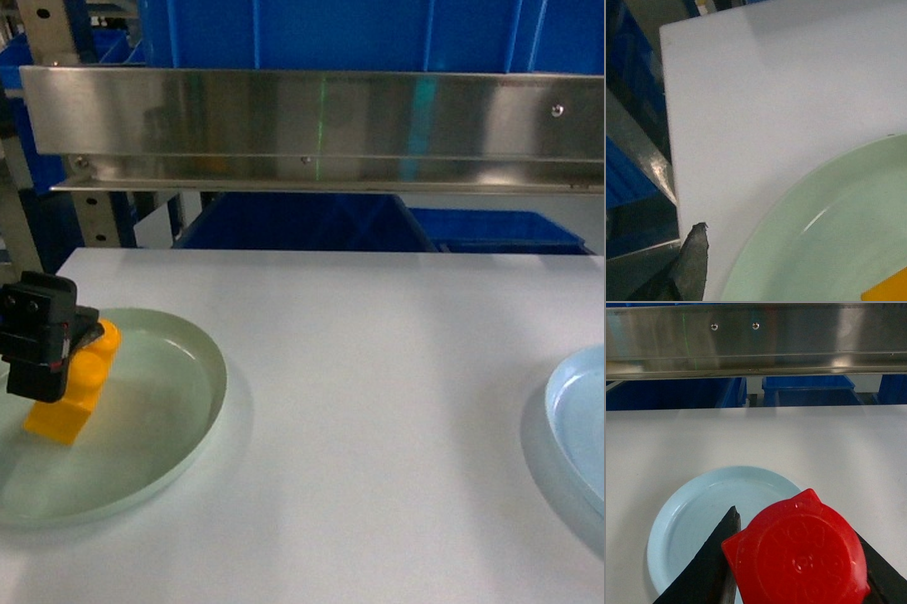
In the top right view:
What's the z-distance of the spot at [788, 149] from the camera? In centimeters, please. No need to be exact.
20

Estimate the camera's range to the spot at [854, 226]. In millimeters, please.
168

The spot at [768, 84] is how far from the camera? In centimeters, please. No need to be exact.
23

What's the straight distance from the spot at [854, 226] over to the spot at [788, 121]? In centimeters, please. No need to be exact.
7

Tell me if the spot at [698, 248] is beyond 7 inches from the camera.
no

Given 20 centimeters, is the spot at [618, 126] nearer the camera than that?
no

